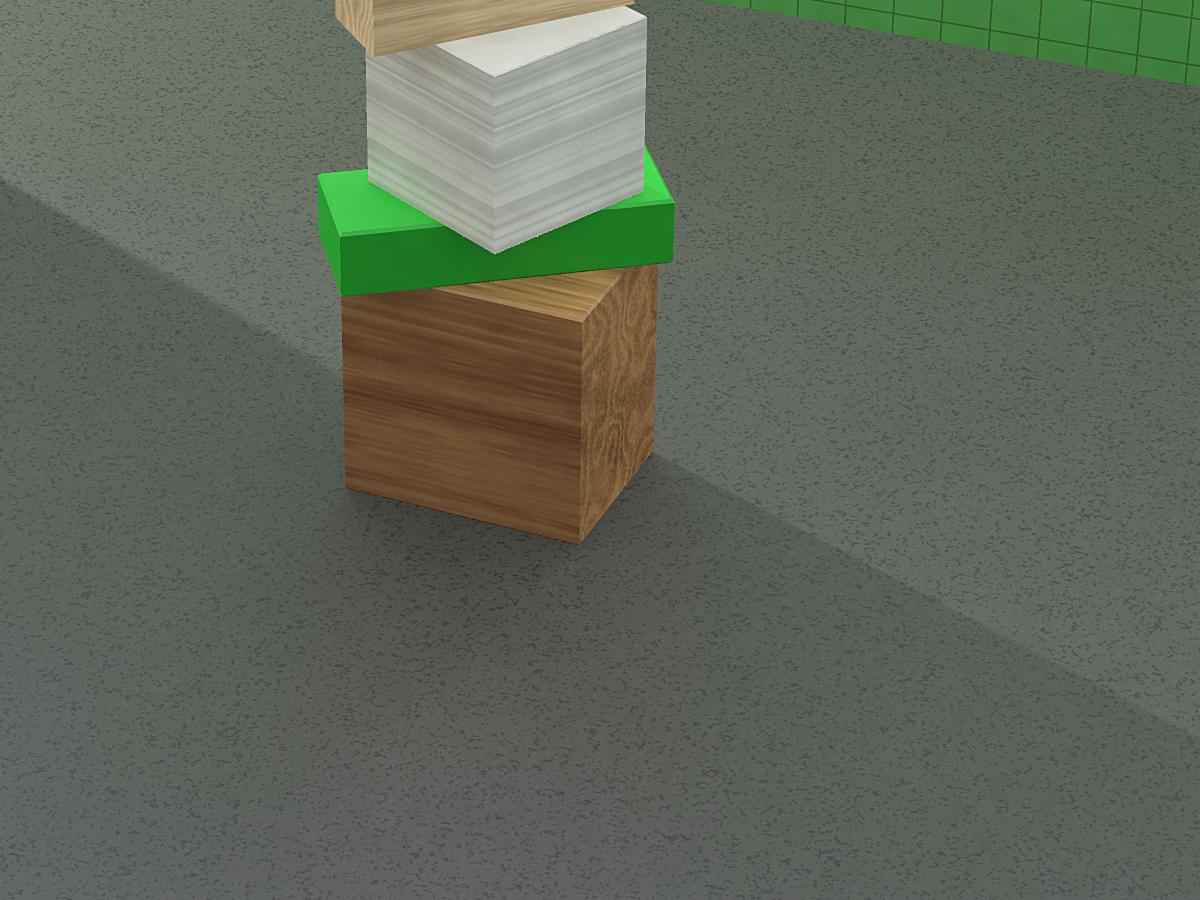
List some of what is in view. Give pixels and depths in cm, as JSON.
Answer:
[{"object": "cube", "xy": [513, 125], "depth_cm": 125.7}]

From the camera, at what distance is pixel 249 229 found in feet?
4.94

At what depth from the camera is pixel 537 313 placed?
1294 mm

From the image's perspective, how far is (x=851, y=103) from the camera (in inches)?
62.82

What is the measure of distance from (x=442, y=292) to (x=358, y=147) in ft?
0.88

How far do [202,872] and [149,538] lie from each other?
0.17 m

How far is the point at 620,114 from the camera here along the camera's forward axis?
1288 millimetres

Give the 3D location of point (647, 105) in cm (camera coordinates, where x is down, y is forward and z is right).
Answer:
(-13.2, 159.2, 1.8)

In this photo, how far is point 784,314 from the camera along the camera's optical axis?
4.789 feet

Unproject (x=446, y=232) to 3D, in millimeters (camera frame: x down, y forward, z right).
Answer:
(-68, 1294, -48)

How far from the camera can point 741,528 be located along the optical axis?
1344mm

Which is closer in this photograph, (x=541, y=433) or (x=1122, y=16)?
(x=541, y=433)

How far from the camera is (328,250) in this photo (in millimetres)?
1313

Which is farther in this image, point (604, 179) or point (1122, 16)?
point (1122, 16)

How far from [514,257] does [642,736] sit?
16.2 centimetres

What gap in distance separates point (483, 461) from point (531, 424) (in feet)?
0.08

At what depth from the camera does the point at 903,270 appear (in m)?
1.49

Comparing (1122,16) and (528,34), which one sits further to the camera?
(1122,16)
